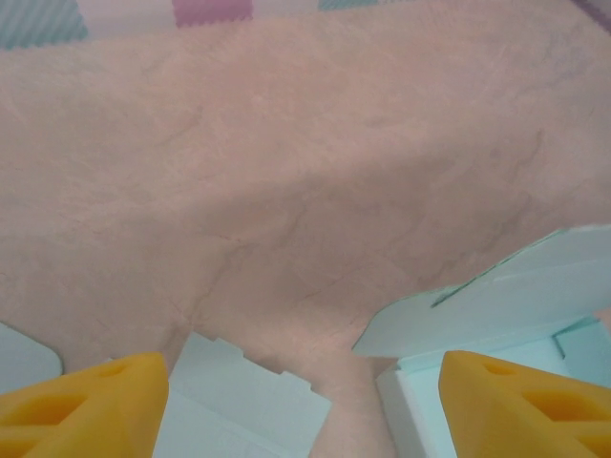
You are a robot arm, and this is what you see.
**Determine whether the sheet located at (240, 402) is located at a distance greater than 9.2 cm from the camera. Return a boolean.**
true

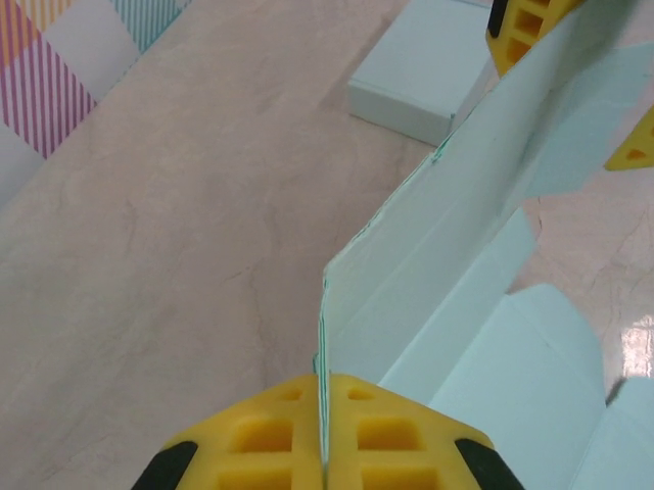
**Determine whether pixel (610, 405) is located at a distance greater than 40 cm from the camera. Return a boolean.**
false

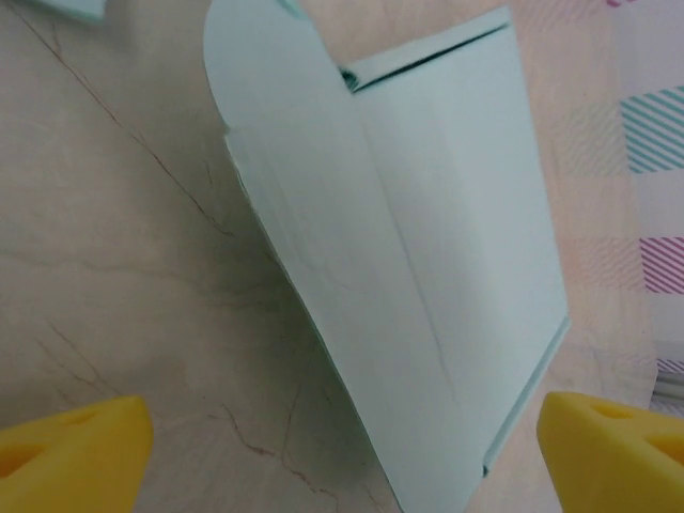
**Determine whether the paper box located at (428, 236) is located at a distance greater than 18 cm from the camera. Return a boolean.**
false

